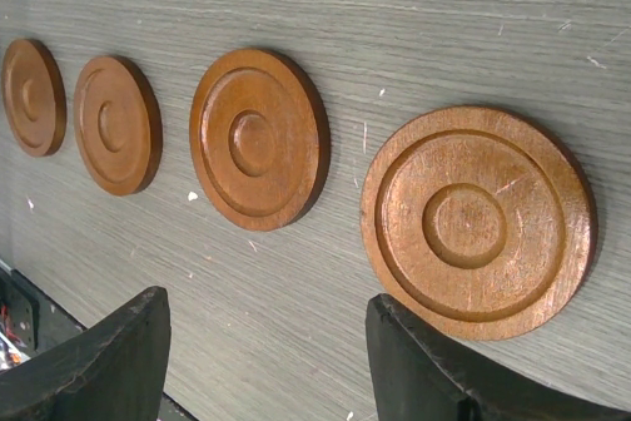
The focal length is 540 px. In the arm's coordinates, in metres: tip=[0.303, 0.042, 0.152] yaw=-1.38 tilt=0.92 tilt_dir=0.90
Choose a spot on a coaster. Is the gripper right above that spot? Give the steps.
Coaster: at (477, 202)
Spot straight below the gripper: (466, 224)
Error right in the picture ≈ 0.005 m
Error up in the picture ≈ 0.010 m
Picture right, in the arm's axes = (cos(yaw), sin(yaw)) = (cos(-1.38), sin(-1.38)) = (0.190, -0.982)
Picture up, in the arm's axes = (-sin(yaw), cos(yaw)) = (0.982, 0.190)
Move = error right × picture right + error up × picture up = 0.005 × (0.190, -0.982) + 0.010 × (0.982, 0.190) = (0.011, -0.003) m
Goal = tip + move = (0.303, 0.042) + (0.011, -0.003) = (0.314, 0.039) m
Length of the move = √(0.011² + (-0.003)²) = 0.011 m
Lined up (within 0.02 m)? 0.011 < 0.02, so yes
